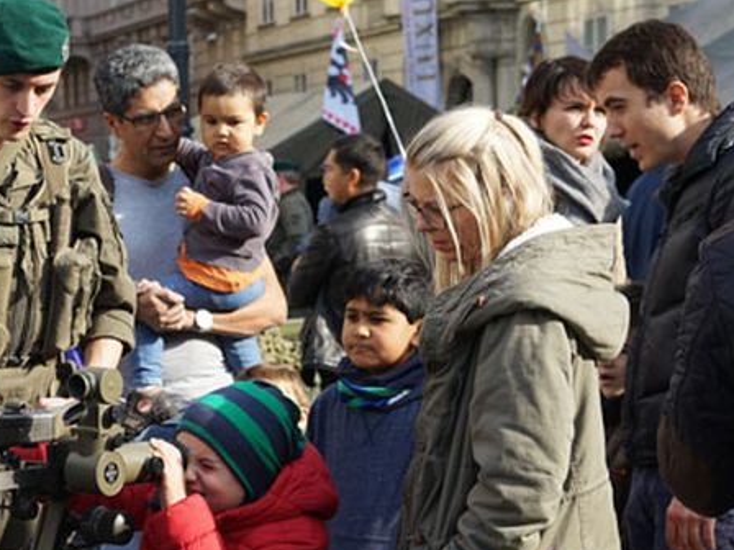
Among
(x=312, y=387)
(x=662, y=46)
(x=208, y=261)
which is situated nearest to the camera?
(x=662, y=46)

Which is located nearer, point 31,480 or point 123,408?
point 31,480

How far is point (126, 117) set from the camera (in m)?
5.23

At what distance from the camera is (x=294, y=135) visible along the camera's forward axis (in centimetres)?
1942

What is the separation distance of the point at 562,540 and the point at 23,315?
4.16 ft

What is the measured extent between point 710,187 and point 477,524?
1239 mm

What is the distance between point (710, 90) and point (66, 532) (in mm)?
2138

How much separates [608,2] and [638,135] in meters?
31.1

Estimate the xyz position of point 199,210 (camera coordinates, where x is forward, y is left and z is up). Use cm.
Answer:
(555, 50, 19)

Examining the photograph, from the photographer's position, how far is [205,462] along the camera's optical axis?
12.4ft

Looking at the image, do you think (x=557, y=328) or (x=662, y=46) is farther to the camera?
(x=662, y=46)

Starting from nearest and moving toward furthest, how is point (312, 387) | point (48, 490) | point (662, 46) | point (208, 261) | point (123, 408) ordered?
point (48, 490), point (123, 408), point (662, 46), point (208, 261), point (312, 387)

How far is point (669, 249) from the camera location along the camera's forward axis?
14.5ft

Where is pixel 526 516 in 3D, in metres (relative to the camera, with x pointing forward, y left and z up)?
(3.53, -0.30, -0.46)

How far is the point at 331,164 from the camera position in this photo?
8.11 m

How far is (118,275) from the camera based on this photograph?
4.31 m

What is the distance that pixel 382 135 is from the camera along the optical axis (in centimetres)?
1869

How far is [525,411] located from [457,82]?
41.0 meters

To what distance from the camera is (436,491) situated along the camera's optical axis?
12.2 ft

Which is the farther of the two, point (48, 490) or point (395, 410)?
point (395, 410)

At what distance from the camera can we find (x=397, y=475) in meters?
4.45

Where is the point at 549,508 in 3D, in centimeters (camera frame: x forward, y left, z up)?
(355, -35, -44)

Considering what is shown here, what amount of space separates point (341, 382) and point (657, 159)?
0.97 meters
